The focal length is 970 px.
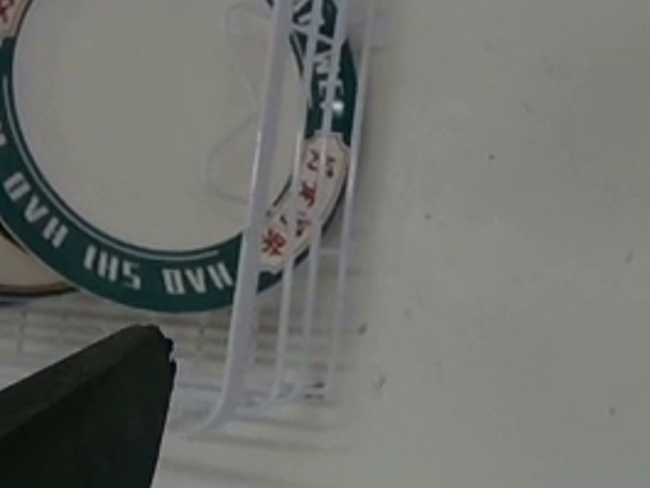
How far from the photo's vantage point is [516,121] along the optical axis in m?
0.43

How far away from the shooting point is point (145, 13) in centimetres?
40.9

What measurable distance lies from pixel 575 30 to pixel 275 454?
0.792 feet

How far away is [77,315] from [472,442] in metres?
0.24

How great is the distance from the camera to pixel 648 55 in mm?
404

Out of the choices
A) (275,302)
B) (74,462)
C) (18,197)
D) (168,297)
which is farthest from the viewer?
(275,302)

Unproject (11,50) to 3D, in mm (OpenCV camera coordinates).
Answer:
(-114, -72, 377)

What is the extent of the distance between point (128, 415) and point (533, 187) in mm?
311

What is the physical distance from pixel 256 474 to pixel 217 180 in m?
0.15

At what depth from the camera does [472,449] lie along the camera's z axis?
417 mm

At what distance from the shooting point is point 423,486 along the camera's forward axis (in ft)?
1.40

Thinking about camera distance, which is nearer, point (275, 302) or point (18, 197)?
point (18, 197)

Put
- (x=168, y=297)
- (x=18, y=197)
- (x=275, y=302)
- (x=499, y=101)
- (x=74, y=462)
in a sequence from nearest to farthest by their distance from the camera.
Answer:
(x=74, y=462) < (x=18, y=197) < (x=168, y=297) < (x=499, y=101) < (x=275, y=302)

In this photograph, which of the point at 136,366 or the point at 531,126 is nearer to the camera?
the point at 136,366

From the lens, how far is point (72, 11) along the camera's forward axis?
39.1 centimetres

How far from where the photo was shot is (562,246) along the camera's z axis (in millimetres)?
410

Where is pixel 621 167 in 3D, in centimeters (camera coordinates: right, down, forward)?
(12.7, -3.2, 40.2)

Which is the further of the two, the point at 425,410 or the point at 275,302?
the point at 275,302

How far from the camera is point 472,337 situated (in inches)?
16.77

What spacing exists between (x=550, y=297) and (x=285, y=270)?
0.12 m

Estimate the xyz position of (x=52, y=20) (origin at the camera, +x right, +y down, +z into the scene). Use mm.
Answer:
(-102, -85, 387)

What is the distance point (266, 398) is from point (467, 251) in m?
0.12

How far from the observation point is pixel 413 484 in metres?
0.43
